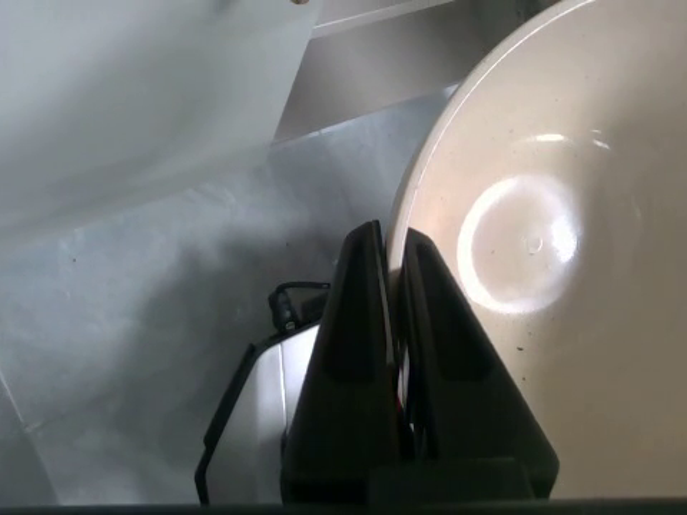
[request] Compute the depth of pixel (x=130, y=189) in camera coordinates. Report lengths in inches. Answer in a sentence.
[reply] The depth of pixel (x=130, y=189) is 19.5 inches.
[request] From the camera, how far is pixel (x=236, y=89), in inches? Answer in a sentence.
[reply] The camera is separated from pixel (x=236, y=89) by 13.2 inches.
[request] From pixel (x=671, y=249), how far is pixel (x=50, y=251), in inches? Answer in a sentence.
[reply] The straight-line distance between pixel (x=671, y=249) and pixel (x=50, y=251) is 26.8 inches.
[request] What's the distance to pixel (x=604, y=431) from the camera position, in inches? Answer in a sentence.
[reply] In camera coordinates, pixel (x=604, y=431) has a depth of 5.8 inches.
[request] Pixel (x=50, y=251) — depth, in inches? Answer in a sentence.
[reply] The z-distance from the camera to pixel (x=50, y=251) is 24.4 inches.
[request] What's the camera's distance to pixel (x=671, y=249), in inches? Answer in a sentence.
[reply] The depth of pixel (x=671, y=249) is 6.0 inches.
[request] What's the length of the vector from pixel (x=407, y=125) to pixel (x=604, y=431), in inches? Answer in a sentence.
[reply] Measured point to point, pixel (x=407, y=125) and pixel (x=604, y=431) are 26.9 inches apart.
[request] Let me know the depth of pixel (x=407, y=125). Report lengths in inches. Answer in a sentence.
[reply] Looking through the camera, pixel (x=407, y=125) is about 30.4 inches away.
